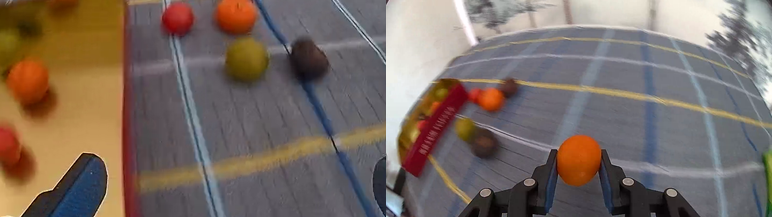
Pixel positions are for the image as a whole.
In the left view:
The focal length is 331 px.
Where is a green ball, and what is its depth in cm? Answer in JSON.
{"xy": [246, 60], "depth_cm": 26.9}
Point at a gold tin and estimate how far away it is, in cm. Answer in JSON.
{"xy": [98, 105], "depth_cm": 25.2}
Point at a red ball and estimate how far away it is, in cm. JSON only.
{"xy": [179, 20], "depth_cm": 31.0}
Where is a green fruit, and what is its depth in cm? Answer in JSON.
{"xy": [5, 45], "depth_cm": 24.9}
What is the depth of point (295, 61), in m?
0.28
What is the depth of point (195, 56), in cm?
30.4
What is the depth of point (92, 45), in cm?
30.0
